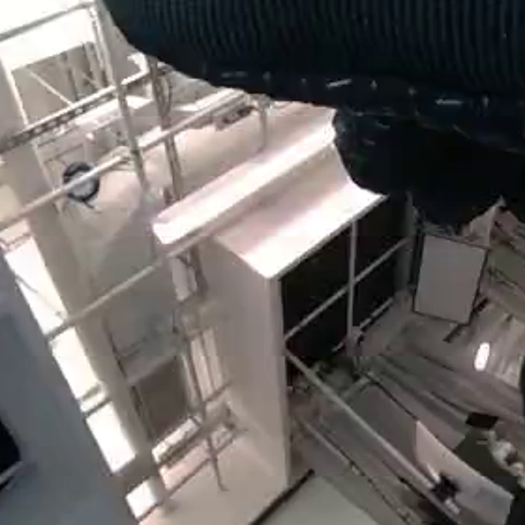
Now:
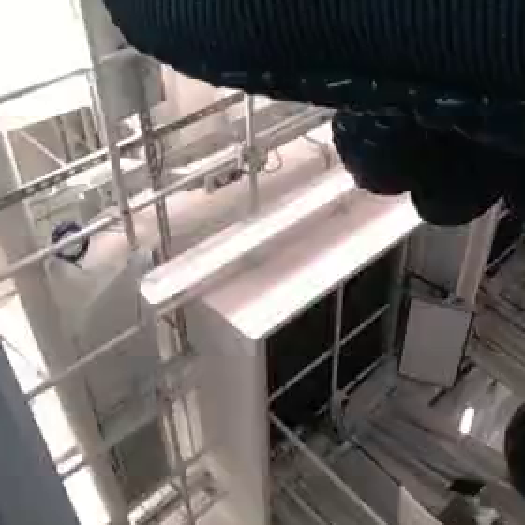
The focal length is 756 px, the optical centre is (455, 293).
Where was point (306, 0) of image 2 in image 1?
on the gripper
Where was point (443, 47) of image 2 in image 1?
on the gripper
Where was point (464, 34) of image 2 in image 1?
on the gripper
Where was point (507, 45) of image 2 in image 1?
on the gripper
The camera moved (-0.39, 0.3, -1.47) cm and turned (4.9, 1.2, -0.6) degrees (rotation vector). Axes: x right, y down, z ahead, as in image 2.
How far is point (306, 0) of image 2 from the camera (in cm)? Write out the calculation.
Same point in image 1: it moves with the camera, so can't triangulate
Estimated depth ≈ 6.9 cm
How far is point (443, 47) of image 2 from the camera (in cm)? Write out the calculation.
Same point in image 1: it moves with the camera, so can't triangulate
Estimated depth ≈ 6.4 cm
